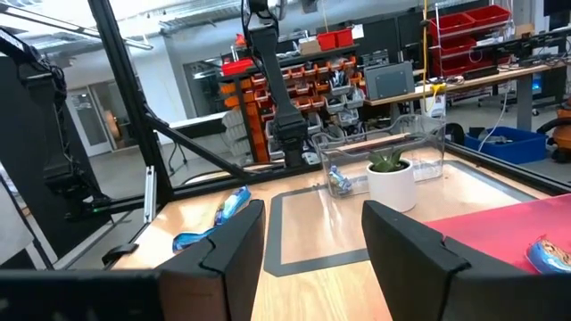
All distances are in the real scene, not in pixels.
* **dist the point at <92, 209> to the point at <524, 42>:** 12.1 ft
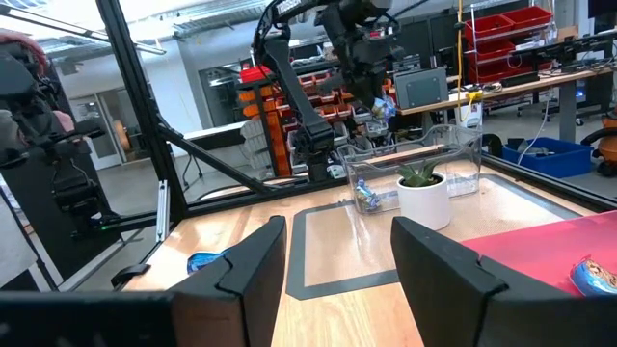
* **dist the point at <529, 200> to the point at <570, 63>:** 10.4 ft
